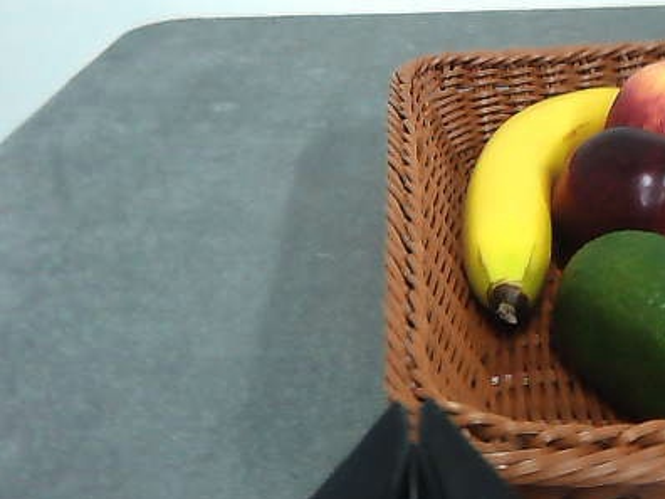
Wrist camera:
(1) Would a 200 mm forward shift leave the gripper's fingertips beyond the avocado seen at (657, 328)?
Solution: yes
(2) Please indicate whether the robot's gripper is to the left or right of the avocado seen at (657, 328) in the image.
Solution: left
